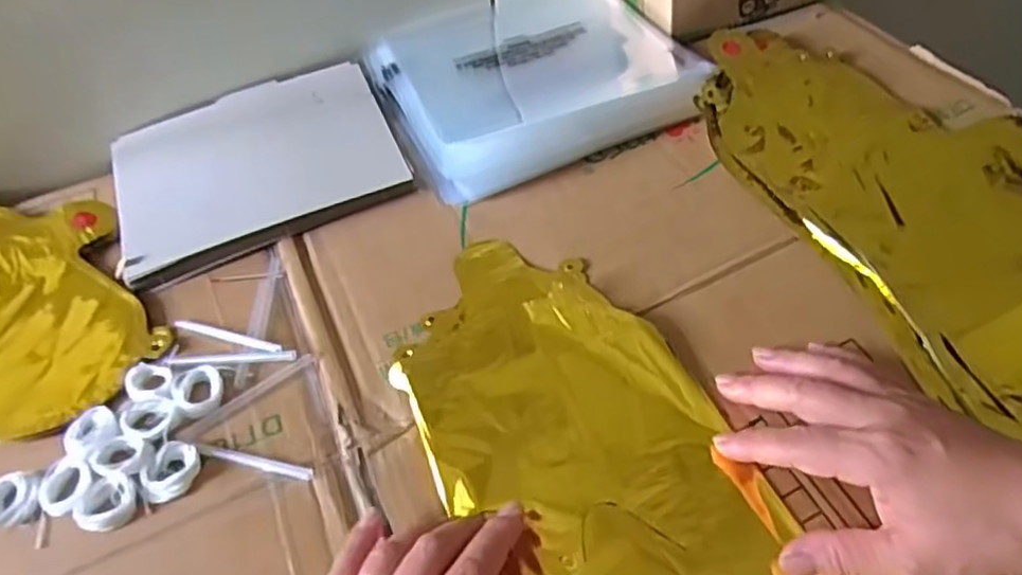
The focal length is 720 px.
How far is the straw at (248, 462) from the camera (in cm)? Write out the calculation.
Opposite edges: (197, 449), (314, 476)
Real size ≈ 6.4 cm
Size in the image = √((314 − 197)² + (476 − 449)²) = 120 px
Depth = focal length × real size ÷ size in the image = 720 × 6.4 ÷ 120 = 38.4 cm
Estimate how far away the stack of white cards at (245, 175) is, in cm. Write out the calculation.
Opposite edges: (119, 274), (408, 162)
Real size ≈ 22.7 cm
Size in the image = √((408 − 119)² + (274 − 162)²) = 310 px
Depth = focal length × real size ÷ size in the image = 720 × 22.7 ÷ 310 = 52.7 cm
